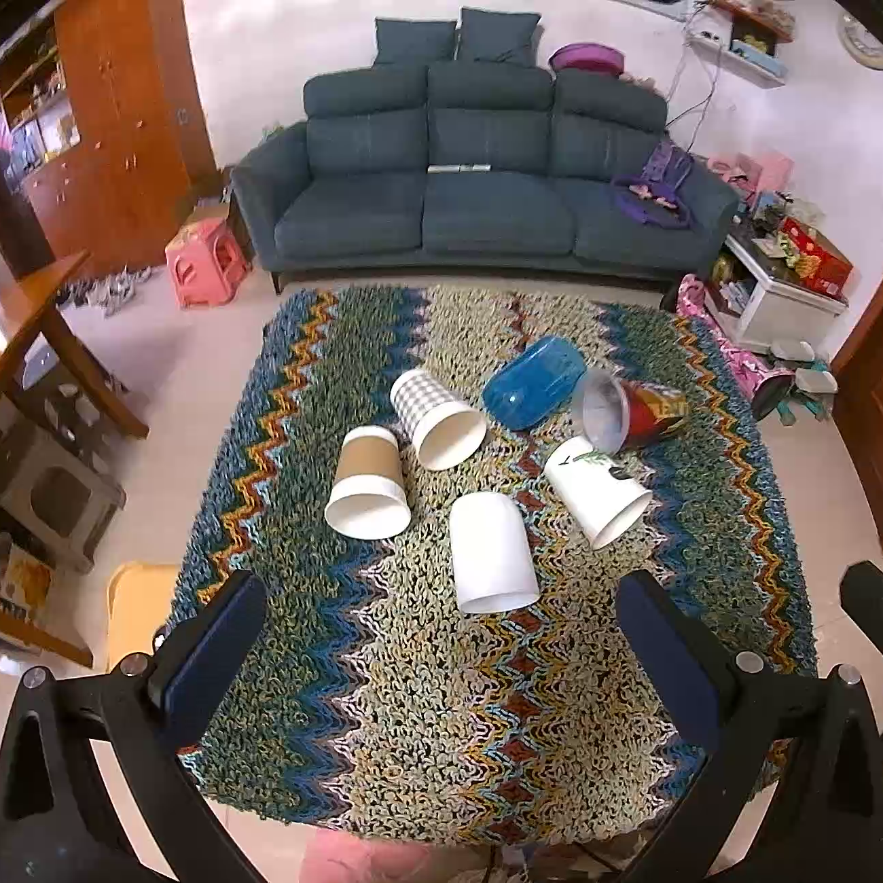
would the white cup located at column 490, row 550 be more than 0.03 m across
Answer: Yep.
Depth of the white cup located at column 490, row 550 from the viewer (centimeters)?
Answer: 30.1
